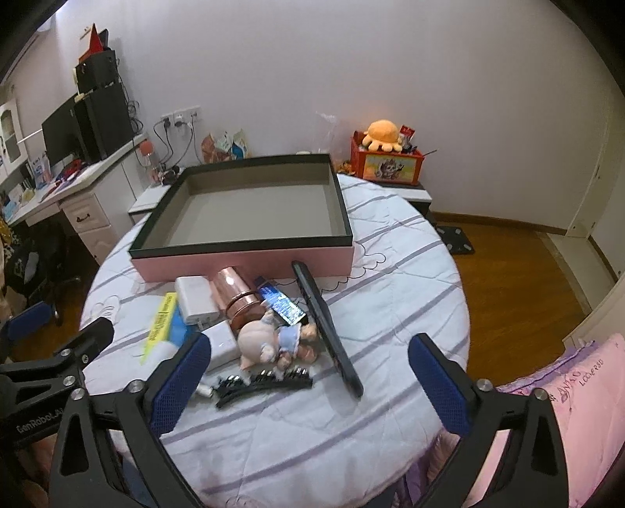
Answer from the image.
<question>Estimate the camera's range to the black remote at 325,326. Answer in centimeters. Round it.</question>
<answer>20 cm</answer>
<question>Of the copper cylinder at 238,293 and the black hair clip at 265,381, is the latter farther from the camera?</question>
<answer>no</answer>
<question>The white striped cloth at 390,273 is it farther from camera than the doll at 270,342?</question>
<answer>yes</answer>
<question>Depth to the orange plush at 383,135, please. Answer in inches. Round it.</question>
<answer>36 in</answer>
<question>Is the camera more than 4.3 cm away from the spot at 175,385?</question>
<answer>yes</answer>
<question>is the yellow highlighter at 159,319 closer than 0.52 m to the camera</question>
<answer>yes</answer>
